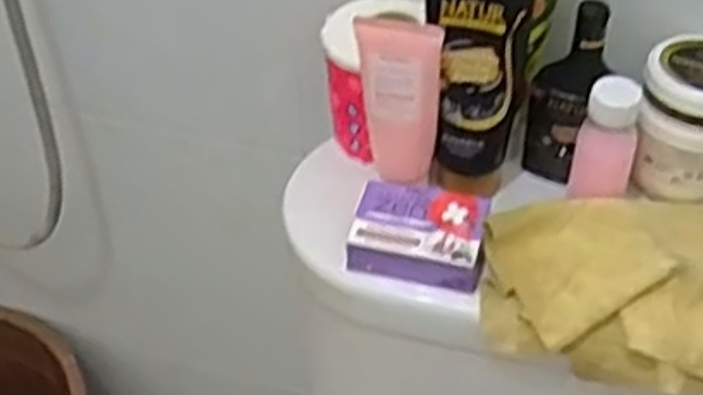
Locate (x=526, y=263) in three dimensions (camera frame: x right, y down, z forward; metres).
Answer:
(0.117, 0.044, 0.659)

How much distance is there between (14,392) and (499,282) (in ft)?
3.28

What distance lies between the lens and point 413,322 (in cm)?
69.1

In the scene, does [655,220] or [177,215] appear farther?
[177,215]

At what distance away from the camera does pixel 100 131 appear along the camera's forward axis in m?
0.98

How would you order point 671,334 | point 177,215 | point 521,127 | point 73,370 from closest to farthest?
point 671,334 < point 521,127 < point 177,215 < point 73,370

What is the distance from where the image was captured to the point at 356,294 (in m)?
0.69

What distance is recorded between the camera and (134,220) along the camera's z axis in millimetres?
1027

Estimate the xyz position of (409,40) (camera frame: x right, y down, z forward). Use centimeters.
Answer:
(3.8, -10.2, 63.7)

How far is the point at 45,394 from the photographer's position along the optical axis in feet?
4.84

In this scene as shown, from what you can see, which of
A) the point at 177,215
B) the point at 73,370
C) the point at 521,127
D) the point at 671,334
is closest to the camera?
the point at 671,334

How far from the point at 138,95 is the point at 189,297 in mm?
237

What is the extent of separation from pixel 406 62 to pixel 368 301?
16.9 cm

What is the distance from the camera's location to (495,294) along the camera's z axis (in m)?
0.66

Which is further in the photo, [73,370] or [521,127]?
[73,370]

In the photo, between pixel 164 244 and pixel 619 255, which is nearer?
pixel 619 255

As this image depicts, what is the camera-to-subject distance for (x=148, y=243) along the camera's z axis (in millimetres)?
1036

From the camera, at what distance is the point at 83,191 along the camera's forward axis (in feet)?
3.50

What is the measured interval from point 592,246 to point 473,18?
170 millimetres

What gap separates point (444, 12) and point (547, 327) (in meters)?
0.21

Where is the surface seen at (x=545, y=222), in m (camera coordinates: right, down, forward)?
(0.132, 0.017, 0.673)

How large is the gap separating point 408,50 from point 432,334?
0.20 m

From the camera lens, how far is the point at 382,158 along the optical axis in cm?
70.5
